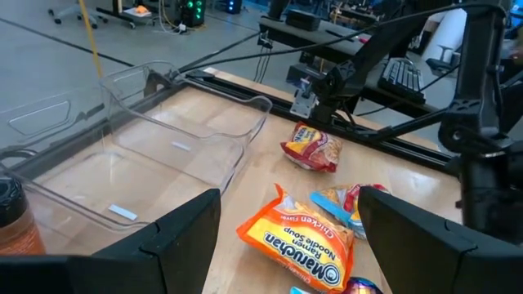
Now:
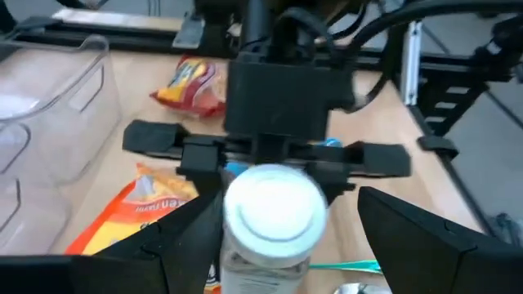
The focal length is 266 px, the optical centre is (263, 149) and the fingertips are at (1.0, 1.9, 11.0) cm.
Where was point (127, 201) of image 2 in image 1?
[276, 209]
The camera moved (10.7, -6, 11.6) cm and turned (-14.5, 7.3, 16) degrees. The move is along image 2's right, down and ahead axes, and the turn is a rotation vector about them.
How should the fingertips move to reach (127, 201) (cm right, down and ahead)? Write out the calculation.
Match in image 1: (276, 209)
Lens distortion: small
With the camera's turn undone = (276, 209) rotated by (14.5, -7.3, -16) degrees = (249, 140)
Parallax in x = 249 - 127 = 122 px
Pixels from centre = 249 - 263 = -14 px
Depth = (focal length * move right - pixels from centre * move ahead) / parallax = (266 * 10.7 - (-14) * 11.6) / 122 = (2846.2 - (-162.4)) / 122 = 3008.6 / 122 = 24.7 cm
Right of the camera = (x - centre x) * depth / focal length = (127 - 263) * 24.7 / 266 = -12.6 cm
Down from the camera = (y - centre y) * depth / focal length = (201 - 149) * 24.7 / 266 = 4.8 cm
From the fingertips = (right, down, depth) - fingertips = (-12.6, 4.8, 24.7) - (1.0, 1.9, 11.0) = (-13.6, 2.9, 13.7) cm
Between the fingers? no
